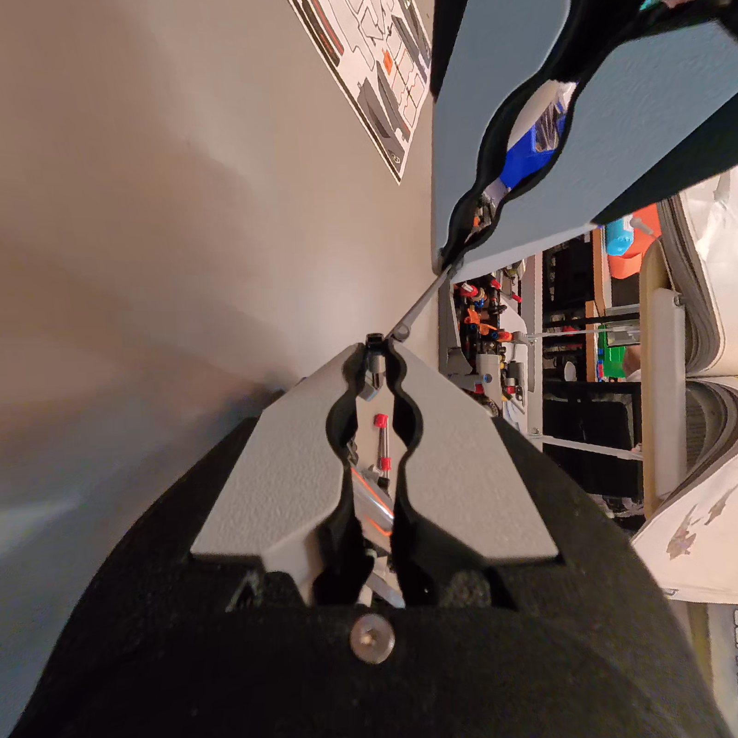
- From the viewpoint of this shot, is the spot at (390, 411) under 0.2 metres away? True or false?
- False.
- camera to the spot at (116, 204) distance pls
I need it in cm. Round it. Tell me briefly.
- From the lens, the spot at (116, 204) is about 13 centimetres away.
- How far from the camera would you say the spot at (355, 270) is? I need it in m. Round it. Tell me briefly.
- The camera sees the spot at (355, 270) at a depth of 0.23 metres.
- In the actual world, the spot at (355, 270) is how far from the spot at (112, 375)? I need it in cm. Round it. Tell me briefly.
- The 3D distance between the spot at (355, 270) and the spot at (112, 375) comes to 15 centimetres.
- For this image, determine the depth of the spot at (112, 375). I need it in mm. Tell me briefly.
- The camera sees the spot at (112, 375) at a depth of 124 millimetres.
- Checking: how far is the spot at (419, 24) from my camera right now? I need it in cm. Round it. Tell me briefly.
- From the lens, the spot at (419, 24) is about 32 centimetres away.
